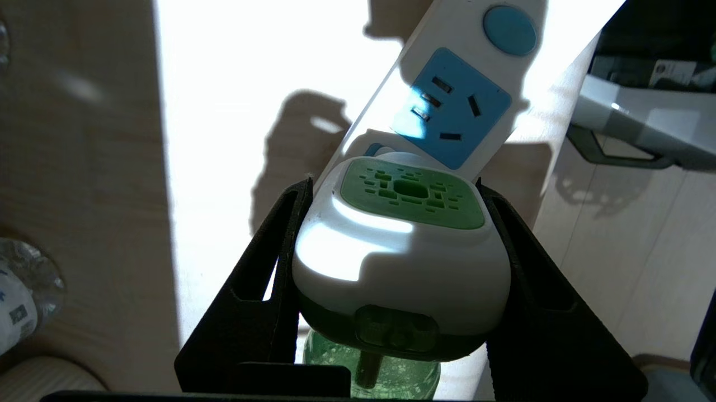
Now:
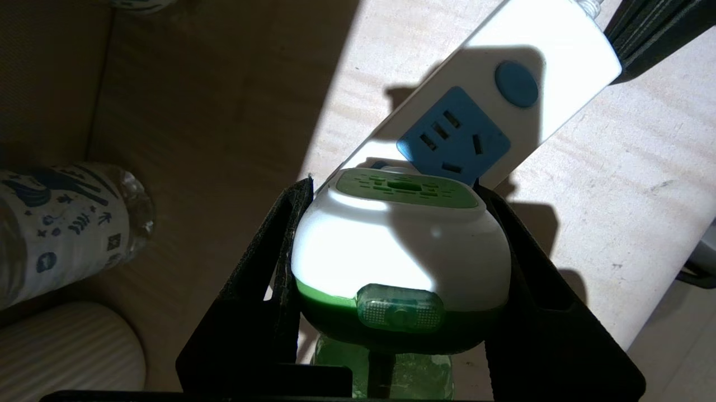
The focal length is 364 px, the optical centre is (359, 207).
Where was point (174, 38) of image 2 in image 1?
out of view
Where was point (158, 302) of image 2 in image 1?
[98, 344]
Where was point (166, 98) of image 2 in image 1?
[21, 163]
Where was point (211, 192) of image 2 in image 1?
[100, 241]
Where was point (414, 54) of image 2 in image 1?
[225, 70]
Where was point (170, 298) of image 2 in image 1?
[107, 338]
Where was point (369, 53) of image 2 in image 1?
[184, 79]
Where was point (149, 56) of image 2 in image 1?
out of view
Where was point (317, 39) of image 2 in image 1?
[131, 76]
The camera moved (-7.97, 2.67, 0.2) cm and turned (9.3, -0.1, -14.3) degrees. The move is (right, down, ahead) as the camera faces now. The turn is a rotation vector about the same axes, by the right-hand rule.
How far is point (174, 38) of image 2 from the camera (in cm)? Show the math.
In image 1: out of view, so can't triangulate
Depth by eye ≈ 21.8 cm
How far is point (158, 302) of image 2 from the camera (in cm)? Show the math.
In image 1: (98, 344)
Lens distortion: small
Corrected for the turn = (98, 344) rotated by (-9.3, 0.1, 14.3) degrees = (48, 340)
Parallax in x = 48 - 158 = -110 px
Pixels from centre = 48 - 359 = -311 px
Depth = (focal length × move right - pixels from centre × move ahead) / parallax = (364 × (-7.97) - (-311) × 0.2) / (-110) = (-2901.08 - (-62.2)) / (-110) = -2838.88 / (-110) = 25.8 cm
